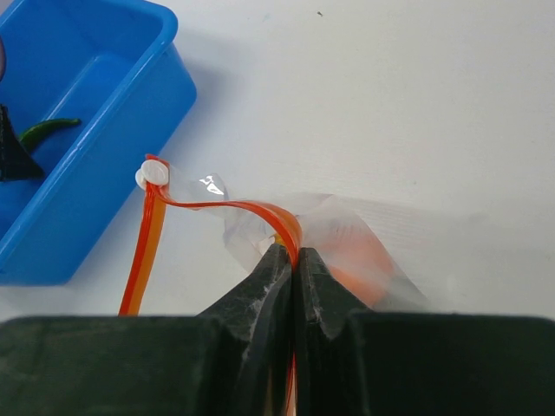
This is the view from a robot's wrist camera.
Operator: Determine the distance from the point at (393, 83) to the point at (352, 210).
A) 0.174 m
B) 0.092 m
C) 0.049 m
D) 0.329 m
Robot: A
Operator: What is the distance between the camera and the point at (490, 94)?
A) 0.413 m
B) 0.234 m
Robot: A
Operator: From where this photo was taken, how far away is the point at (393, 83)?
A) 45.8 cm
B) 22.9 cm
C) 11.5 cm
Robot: A
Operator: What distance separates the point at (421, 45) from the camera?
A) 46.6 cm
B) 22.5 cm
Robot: A
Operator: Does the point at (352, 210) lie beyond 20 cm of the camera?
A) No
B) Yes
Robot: B
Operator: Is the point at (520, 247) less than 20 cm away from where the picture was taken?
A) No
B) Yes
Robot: A
